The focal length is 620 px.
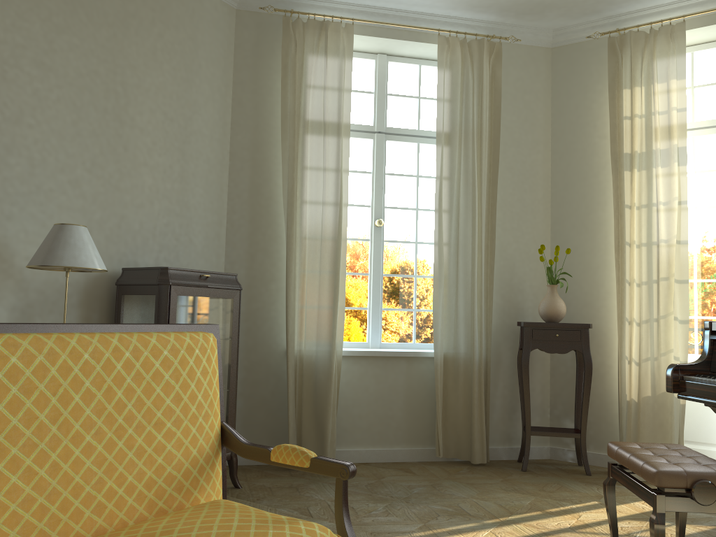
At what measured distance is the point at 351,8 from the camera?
4.95 metres

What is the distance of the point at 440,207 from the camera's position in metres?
4.89

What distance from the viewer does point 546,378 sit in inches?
203

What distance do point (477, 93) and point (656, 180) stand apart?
1.53 m

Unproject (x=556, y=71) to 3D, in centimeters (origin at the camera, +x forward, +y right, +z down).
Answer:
(533, 171, -169)

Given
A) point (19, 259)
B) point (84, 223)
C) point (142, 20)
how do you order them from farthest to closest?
point (142, 20) → point (84, 223) → point (19, 259)

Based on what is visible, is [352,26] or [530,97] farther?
[530,97]

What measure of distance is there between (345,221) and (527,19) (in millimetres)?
2283

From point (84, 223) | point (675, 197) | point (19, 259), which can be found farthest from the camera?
point (675, 197)

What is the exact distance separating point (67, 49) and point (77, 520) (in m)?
3.02

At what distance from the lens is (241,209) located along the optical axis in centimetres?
475

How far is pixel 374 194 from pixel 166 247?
1.84 metres

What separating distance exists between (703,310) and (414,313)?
7.45ft

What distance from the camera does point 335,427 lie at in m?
4.59

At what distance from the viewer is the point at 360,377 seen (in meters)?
4.84

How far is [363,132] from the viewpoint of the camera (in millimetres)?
5338

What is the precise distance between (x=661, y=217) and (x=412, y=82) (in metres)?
2.33

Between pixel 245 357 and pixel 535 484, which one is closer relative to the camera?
pixel 535 484

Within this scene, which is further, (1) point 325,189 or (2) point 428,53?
(2) point 428,53

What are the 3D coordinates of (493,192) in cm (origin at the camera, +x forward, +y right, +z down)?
(498, 109, -61)

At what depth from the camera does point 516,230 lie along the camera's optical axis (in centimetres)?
519

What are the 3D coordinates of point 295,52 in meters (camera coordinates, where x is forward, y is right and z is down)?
(4.71, -0.48, -1.65)

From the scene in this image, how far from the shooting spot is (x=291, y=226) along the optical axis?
15.1ft
